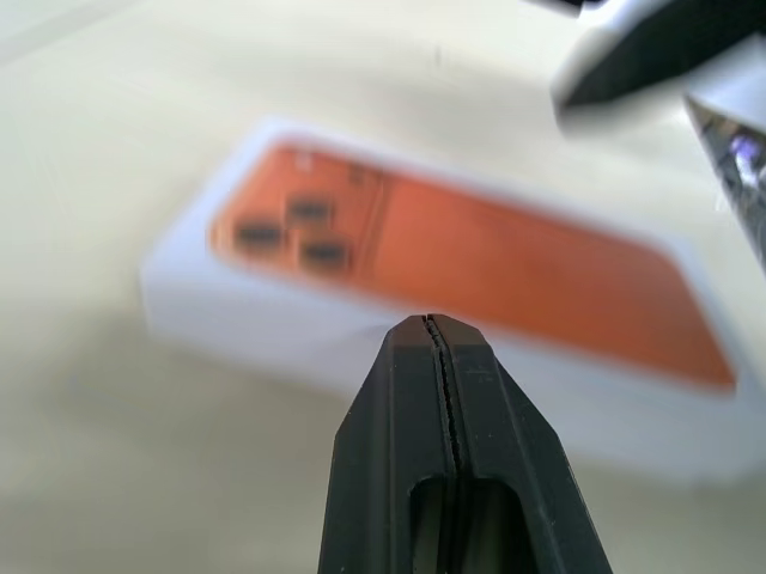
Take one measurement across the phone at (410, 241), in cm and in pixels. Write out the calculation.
Actual span ≈ 13.4 cm
Endpoints: (232, 194), (705, 320)
Span in the image = sqrt((705 - 232)^2 + (320 - 194)^2) = 489 px
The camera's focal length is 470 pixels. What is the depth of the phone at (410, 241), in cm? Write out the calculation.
Distance = focal length * actual span / span in the image = 470 * 13.4 / 489 = 12.9 cm
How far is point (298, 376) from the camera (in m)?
0.101
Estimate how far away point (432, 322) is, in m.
0.090
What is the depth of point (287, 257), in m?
0.110
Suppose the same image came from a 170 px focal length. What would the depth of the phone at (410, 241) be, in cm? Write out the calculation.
Distance = focal length * actual span / span in the image = 170 * 13.4 / 489 = 4.7 cm
